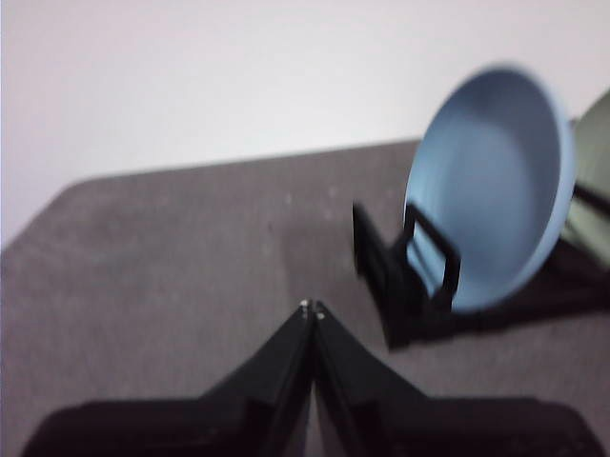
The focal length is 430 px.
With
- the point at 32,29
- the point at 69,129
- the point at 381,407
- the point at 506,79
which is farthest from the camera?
the point at 69,129

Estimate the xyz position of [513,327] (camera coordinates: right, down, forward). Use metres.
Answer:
(0.162, 0.079, 0.350)

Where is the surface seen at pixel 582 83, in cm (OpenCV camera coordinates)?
(49.6, -26.8, 79.7)

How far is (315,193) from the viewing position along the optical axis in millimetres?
617

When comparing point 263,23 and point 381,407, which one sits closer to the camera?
point 381,407

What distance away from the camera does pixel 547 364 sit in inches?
12.39

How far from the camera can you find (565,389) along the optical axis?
0.294m

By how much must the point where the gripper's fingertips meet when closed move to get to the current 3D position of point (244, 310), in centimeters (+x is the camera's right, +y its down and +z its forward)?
(-6.2, 4.8, 26.5)

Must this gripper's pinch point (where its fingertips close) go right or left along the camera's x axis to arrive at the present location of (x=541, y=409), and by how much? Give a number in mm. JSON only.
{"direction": "right", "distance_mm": 29}

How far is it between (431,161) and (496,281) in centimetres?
15.2

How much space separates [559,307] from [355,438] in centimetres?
33.9

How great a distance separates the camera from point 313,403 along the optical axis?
0.297 metres

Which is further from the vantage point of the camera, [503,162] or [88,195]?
[88,195]

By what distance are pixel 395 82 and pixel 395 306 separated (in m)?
0.541

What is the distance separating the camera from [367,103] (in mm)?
765

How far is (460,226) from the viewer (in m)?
0.387

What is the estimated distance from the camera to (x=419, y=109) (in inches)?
30.83

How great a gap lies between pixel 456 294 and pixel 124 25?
0.632 meters

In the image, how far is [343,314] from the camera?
0.381 meters

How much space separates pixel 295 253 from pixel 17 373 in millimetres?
270

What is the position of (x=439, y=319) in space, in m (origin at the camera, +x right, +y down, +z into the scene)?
(0.099, 0.070, 0.336)

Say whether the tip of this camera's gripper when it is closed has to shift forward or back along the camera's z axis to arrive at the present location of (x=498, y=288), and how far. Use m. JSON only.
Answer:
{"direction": "forward", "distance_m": 0.174}

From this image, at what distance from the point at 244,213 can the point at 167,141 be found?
0.876ft

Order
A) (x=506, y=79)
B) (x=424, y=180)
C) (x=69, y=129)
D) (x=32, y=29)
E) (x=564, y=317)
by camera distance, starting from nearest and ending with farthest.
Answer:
(x=506, y=79) → (x=564, y=317) → (x=424, y=180) → (x=32, y=29) → (x=69, y=129)

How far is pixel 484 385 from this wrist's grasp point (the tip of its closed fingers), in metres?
0.224

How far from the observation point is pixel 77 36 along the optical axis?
0.664 meters

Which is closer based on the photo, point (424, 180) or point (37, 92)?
point (424, 180)
